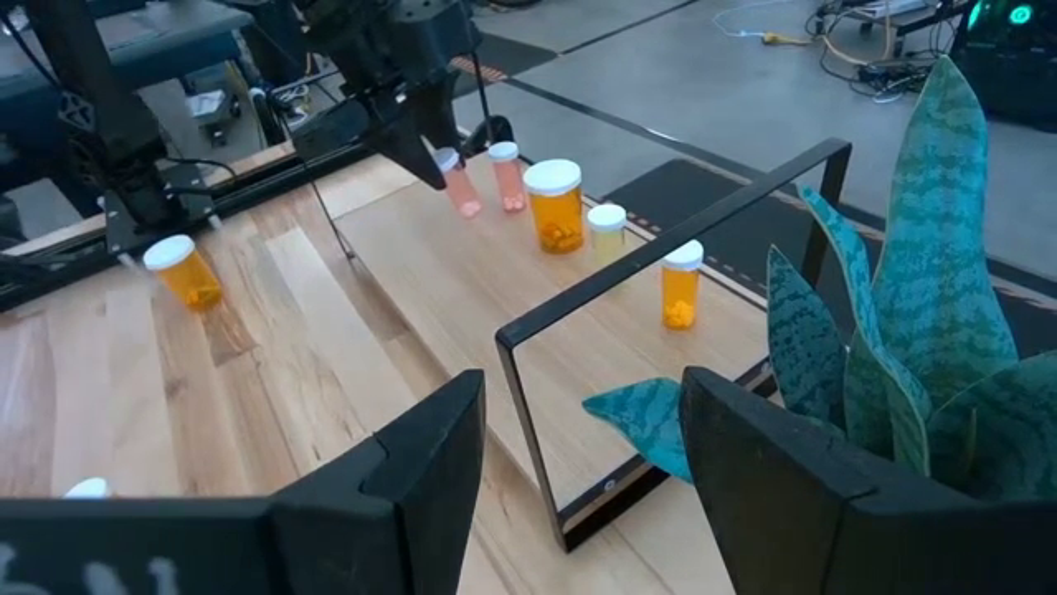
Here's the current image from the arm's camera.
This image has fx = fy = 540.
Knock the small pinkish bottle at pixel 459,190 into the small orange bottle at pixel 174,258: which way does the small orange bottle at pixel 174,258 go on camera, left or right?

left

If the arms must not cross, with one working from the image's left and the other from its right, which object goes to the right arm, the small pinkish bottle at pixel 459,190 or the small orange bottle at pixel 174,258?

the small pinkish bottle

